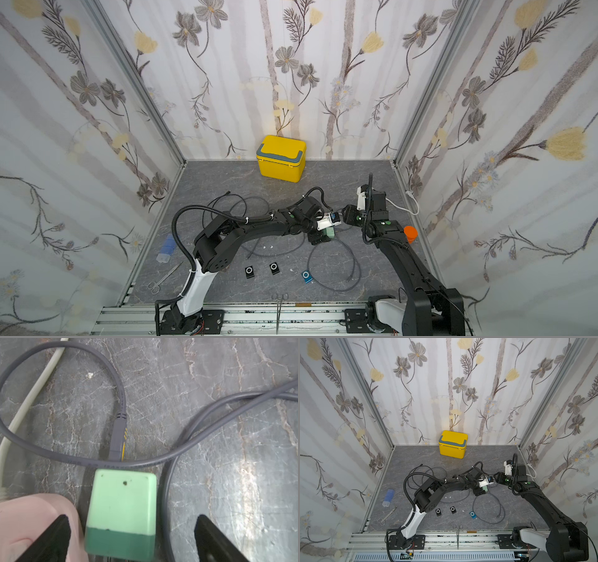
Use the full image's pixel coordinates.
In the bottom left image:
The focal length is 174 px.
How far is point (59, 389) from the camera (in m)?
0.157
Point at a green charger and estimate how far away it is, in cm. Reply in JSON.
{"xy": [121, 503], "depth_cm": 10.5}
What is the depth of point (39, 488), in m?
0.134
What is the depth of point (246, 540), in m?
0.115
